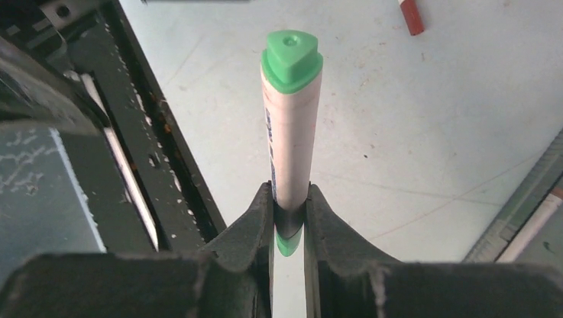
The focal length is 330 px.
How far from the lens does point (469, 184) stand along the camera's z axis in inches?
10.78

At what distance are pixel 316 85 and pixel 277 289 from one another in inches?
11.72

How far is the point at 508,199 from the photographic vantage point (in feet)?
0.86

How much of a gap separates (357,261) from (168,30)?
359mm

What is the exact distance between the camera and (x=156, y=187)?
364 mm

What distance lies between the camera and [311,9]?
1.020 feet

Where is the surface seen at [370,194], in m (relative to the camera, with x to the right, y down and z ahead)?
(0.081, 0.032, 0.299)

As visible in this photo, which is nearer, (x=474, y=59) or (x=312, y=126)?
(x=312, y=126)

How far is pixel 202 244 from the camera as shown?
0.35m

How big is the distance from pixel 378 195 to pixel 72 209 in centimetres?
35.0

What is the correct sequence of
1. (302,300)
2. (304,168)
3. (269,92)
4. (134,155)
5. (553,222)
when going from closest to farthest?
(269,92), (304,168), (553,222), (302,300), (134,155)

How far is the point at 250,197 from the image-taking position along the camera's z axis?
1.097ft

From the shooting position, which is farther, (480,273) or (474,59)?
(474,59)

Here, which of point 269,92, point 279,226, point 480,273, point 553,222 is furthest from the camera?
point 553,222

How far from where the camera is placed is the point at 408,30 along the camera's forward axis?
285mm

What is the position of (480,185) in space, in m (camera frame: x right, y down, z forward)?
(0.169, 0.023, 0.271)

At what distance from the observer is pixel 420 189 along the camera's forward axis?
0.29m

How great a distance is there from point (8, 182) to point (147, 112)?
8.67 inches

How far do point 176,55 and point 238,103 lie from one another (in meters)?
0.09

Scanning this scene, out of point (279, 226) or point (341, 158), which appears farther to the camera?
point (341, 158)

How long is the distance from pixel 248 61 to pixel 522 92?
9.68 inches

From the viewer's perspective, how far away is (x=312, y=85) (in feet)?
0.22

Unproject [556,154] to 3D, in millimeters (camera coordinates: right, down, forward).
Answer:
(195, -3, 223)
